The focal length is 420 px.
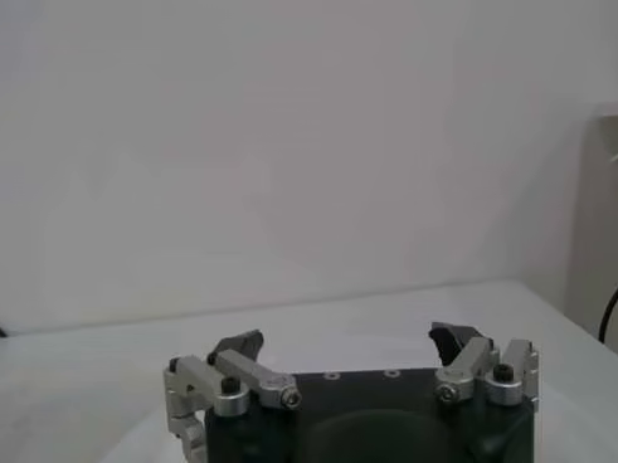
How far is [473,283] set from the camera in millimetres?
561

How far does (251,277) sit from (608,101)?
510 millimetres

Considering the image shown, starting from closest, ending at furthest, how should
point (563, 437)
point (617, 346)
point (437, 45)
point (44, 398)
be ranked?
1. point (563, 437)
2. point (44, 398)
3. point (437, 45)
4. point (617, 346)

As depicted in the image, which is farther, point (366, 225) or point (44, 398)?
point (366, 225)

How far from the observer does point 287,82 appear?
0.506 metres

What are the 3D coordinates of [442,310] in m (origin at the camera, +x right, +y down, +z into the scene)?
(0.161, 0.095, 0.492)

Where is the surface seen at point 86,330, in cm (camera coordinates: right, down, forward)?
(-31.3, 13.9, 59.1)

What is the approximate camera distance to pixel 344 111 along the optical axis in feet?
1.683

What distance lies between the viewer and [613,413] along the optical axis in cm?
27.8

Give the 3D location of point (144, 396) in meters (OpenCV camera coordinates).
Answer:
(-0.157, 0.158, 0.397)

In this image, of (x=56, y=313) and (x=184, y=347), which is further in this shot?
(x=56, y=313)

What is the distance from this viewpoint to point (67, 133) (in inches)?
21.01

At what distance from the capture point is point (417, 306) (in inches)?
20.30

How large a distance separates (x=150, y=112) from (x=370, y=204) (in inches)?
11.79

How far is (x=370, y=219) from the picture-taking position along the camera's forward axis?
21.59 inches

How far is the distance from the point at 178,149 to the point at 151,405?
0.306m

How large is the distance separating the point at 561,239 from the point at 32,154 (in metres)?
0.704

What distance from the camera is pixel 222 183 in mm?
543

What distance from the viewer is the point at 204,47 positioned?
1.636ft

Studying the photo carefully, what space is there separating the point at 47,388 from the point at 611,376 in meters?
0.537

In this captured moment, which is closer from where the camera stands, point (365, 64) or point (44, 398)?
point (44, 398)

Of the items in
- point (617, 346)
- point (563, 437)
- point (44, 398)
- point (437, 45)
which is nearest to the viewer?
point (563, 437)

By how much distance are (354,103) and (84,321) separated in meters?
0.482
